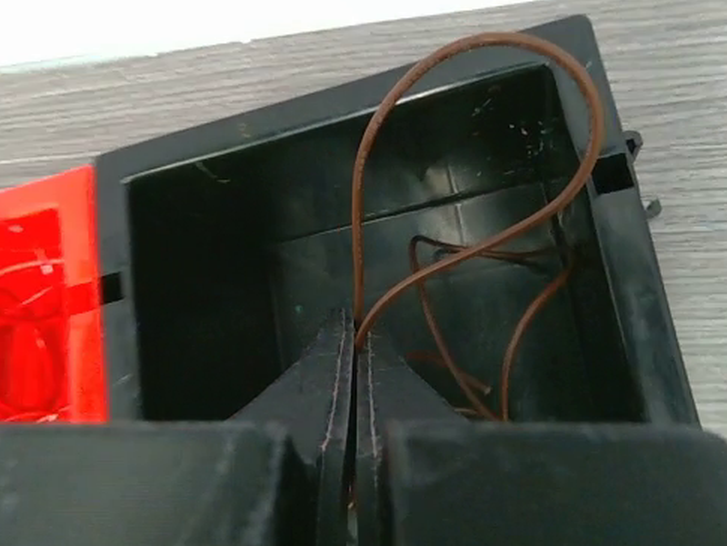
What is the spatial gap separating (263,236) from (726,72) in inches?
6.13

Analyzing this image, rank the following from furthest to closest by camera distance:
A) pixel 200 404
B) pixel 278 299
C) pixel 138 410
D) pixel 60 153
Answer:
pixel 60 153 > pixel 278 299 > pixel 200 404 > pixel 138 410

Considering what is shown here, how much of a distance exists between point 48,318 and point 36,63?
0.13 meters

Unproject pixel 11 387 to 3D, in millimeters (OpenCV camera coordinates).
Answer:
(-133, 43, 222)

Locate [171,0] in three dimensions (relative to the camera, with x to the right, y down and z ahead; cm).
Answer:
(-8.3, -11.8, 25.0)

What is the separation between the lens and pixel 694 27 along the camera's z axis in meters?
0.18

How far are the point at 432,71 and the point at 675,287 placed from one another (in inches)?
4.13

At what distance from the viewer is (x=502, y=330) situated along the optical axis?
182 millimetres

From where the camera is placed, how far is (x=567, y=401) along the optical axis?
0.17 meters

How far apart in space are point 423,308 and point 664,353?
93mm

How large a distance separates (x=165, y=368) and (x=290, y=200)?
0.06 m

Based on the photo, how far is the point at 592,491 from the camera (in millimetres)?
33

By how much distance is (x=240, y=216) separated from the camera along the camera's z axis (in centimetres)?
17.1

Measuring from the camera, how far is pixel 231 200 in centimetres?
15.8

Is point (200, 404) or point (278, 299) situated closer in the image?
point (200, 404)

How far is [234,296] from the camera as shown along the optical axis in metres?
0.18

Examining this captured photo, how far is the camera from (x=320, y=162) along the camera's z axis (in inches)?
5.77

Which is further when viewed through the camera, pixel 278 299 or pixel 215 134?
pixel 278 299

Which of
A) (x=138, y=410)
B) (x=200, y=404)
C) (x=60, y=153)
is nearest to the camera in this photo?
(x=138, y=410)

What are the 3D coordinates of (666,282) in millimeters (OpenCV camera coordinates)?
(91, 3, 176)

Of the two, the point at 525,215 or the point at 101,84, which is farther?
the point at 101,84

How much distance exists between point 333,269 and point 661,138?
0.11m

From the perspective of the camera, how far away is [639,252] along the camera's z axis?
106 millimetres
